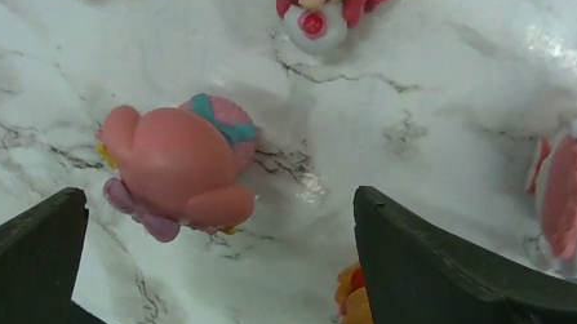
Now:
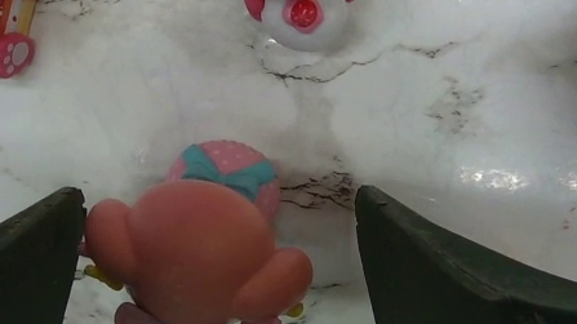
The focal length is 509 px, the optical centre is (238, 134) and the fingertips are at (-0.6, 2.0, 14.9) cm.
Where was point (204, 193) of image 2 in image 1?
[196, 124]
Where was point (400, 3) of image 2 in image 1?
[390, 43]
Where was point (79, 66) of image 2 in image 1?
[140, 6]
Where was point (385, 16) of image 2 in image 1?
[376, 49]
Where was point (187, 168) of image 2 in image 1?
[193, 107]
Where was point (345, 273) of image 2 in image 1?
[280, 230]
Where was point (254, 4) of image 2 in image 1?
[282, 6]
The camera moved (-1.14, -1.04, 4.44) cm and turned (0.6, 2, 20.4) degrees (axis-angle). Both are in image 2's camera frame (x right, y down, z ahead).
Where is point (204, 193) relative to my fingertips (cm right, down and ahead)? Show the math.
Match in image 1: (196, 124)
Lens distortion: small
With the camera's turn undone = (196, 124) rotated by (-0.6, -2, -20.4) degrees = (179, 148)
Shift in y = 148 - 193 = -45 px
Pixels from centre = 148 - 134 = 14 px
Depth = (focal length · move down - pixels from centre · move ahead) / shift = (509 · (-1.04) - 14 · 4.44) / (-45) = (-529.36 - 62.16) / (-45) = -591.52 / (-45) = 13.1 cm
Right of the camera = (x - centre x) · depth / focal length = (204 - 238) · 13.1 / 509 = -0.9 cm
Down from the camera = (y - centre y) · depth / focal length = (193 - 134) · 13.1 / 509 = 1.5 cm
From the fingertips = (right, down, depth) - fingertips = (-0.9, 1.5, 13.1) - (-0.6, 2.0, 14.9) = (-0.3, -0.5, -1.8) cm
If I closed now, would that point be between the fingertips? maybe
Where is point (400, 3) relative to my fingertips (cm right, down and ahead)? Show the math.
Match in image 1: (390, 43)
Lens distortion: small
With the camera's turn undone = (390, 43) rotated by (-0.6, -2, -20.4) degrees = (331, 6)
Shift in x = 331 - 400 = -69 px
Pixels from centre = 331 - 238 = 93 px
Depth = (focal length · move right - pixels from centre · move ahead) / shift = (509 · (-1.14) - 93 · 4.44) / (-69) = (-580.26 - 412.92) / (-69) = -993.18 / (-69) = 14.4 cm
Right of the camera = (x - centre x) · depth / focal length = (400 - 238) · 14.4 / 509 = 4.6 cm
Down from the camera = (y - centre y) · depth / focal length = (3 - 134) · 14.4 / 509 = -3.7 cm
From the fingertips = (right, down, depth) - fingertips = (4.6, -3.7, 14.4) - (-0.6, 2.0, 14.9) = (5.2, -5.7, -0.5) cm
If I closed now, would that point be between the fingertips? no
